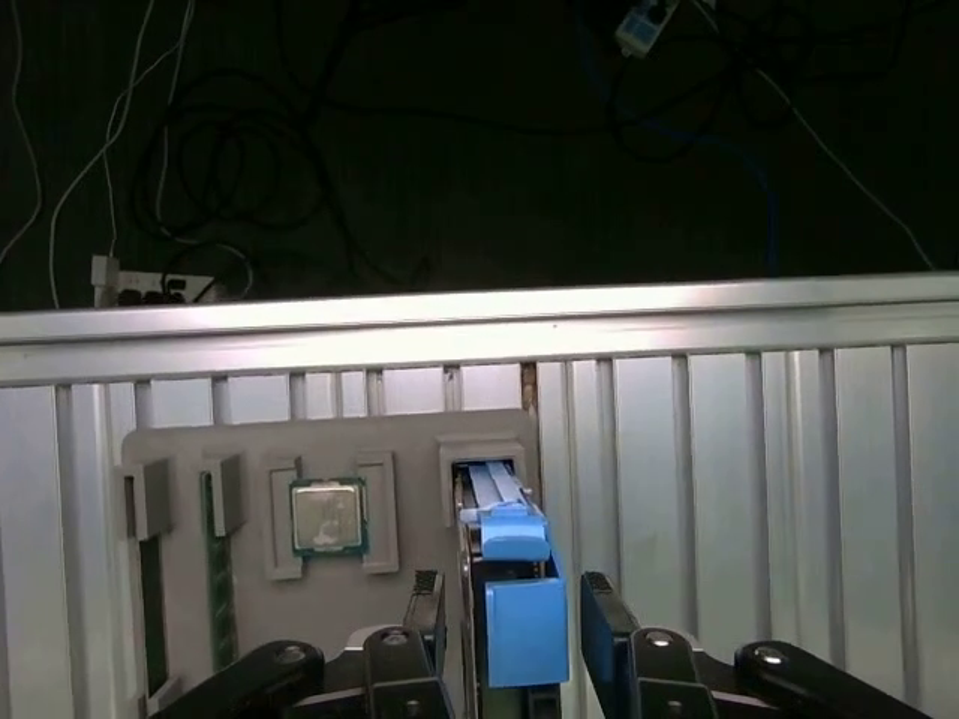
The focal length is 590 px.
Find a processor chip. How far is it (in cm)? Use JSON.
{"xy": [327, 505], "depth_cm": 28.4}
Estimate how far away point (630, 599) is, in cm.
31.0
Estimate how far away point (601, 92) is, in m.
1.134
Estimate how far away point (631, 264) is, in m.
1.142
